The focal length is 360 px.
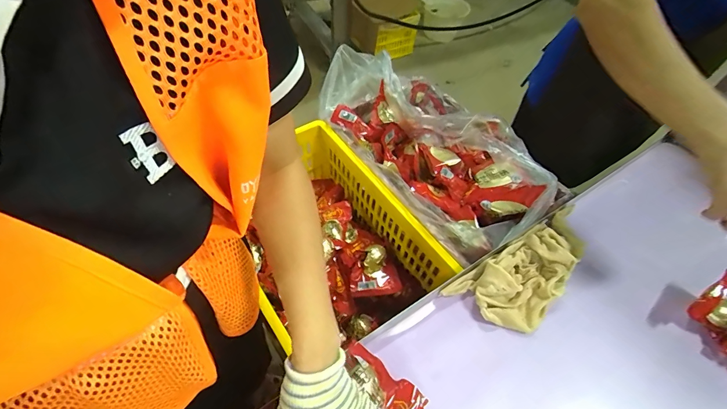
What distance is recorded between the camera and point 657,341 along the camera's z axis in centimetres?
53.6

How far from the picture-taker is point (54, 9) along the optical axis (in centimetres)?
14.4

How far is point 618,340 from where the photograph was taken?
543 millimetres

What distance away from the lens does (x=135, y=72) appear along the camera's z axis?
7.03 inches

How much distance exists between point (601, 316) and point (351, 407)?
425mm

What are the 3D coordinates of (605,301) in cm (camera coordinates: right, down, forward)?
(38.1, 15.2, 56.4)

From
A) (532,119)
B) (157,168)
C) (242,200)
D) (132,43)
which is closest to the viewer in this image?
(132,43)

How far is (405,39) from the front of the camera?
205.0 centimetres

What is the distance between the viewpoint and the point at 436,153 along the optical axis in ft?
2.39

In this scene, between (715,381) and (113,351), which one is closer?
(113,351)

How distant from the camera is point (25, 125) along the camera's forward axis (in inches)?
6.12

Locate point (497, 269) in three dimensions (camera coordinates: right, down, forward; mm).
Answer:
(197, 96, 526)

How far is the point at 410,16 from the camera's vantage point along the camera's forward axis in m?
1.95

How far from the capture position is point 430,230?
0.64 meters

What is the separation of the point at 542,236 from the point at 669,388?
0.27 m

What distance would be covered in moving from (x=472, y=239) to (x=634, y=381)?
0.30m

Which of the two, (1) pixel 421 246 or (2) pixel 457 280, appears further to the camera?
(1) pixel 421 246

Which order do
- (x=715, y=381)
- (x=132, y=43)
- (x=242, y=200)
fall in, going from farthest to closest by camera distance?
(x=715, y=381), (x=242, y=200), (x=132, y=43)

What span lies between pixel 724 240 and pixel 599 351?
0.47 metres

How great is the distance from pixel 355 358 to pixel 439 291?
0.533 ft

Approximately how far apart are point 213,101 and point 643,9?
0.51 metres

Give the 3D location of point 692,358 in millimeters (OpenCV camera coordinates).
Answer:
(483, 225, 525)

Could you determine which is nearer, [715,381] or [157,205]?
[157,205]
